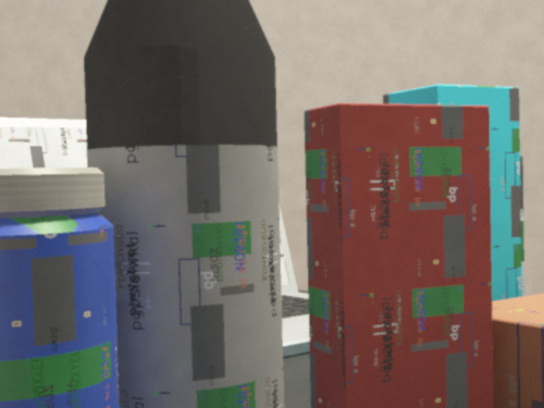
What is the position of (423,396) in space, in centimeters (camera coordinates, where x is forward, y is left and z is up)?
(41.3, -7.7, -9.7)

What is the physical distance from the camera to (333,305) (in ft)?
1.33

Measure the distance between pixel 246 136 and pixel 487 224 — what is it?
17.2cm

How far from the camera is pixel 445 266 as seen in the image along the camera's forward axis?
0.42m

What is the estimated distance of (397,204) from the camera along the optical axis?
15.93 inches

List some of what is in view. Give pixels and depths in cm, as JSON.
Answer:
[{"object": "jar", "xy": [13, 354], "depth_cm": 25.1}, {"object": "box", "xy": [398, 274], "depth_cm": 40.6}]

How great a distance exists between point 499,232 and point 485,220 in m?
0.16

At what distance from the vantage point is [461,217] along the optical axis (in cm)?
41.9

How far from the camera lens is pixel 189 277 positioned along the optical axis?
30.1 cm

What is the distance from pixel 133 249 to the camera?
0.30 metres

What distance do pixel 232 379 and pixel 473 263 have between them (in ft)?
0.56

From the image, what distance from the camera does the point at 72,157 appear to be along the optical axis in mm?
796

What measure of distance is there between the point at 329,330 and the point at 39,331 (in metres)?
0.19

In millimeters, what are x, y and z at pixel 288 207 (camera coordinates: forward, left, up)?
(2956, -61, -12)

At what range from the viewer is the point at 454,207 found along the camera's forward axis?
0.42m
